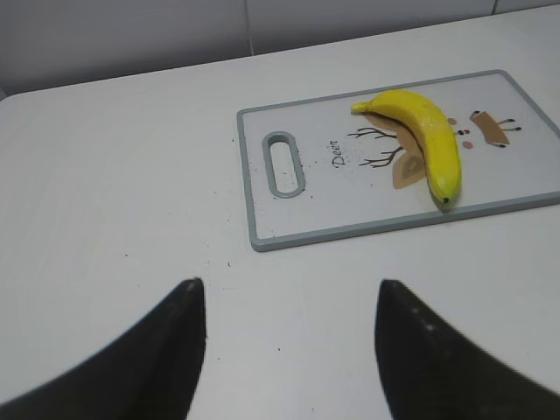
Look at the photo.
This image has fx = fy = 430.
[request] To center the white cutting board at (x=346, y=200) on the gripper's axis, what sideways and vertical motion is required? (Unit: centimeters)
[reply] 6.2 cm to the right / 8.4 cm down.
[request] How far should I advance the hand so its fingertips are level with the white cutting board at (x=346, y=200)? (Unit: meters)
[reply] About 0.309 m.
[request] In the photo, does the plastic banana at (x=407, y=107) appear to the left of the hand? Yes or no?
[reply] No.
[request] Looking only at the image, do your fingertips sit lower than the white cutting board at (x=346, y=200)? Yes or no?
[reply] Yes.
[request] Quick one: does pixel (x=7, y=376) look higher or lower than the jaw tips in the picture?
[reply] Lower.
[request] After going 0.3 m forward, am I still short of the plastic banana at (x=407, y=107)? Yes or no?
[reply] Yes.
